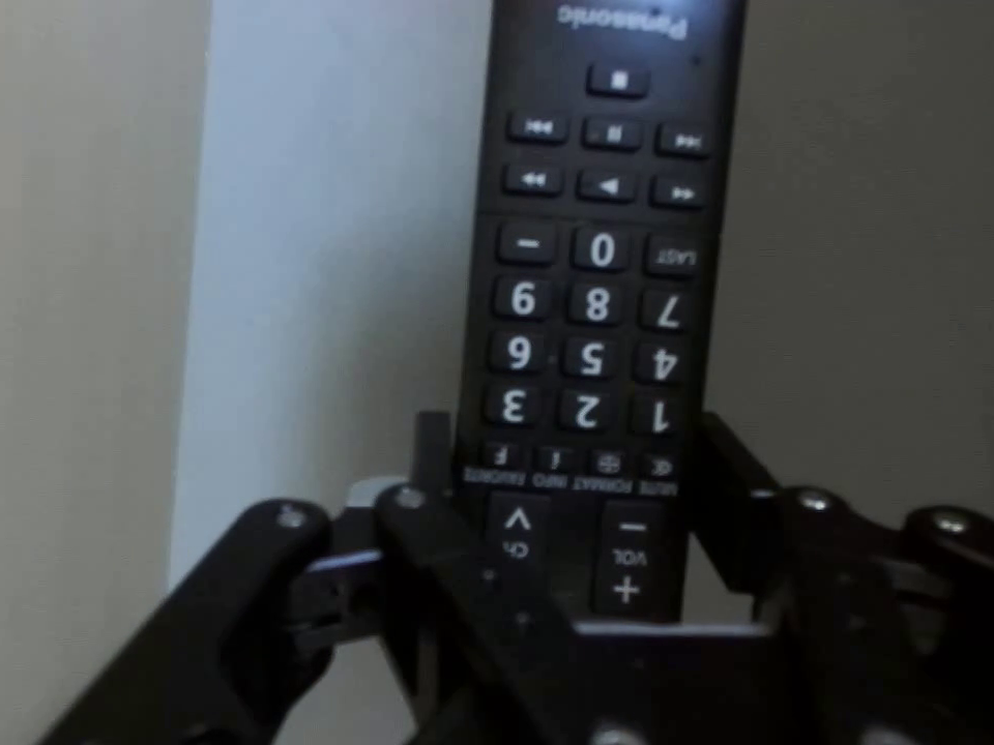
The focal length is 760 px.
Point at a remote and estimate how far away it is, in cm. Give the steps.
Position in the image: (610, 99)
Endpoints: (469, 291), (710, 313)
Span in pixels = √((710 - 469)² + (313 - 291)²) = 242 px
Physical span ≈ 4.9 cm
Depth = focal length × physical span / span in pixels = 760 × 4.9 / 242 = 15.4 cm
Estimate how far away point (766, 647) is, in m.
0.093
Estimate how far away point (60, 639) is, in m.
0.176
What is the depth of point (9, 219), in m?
0.137
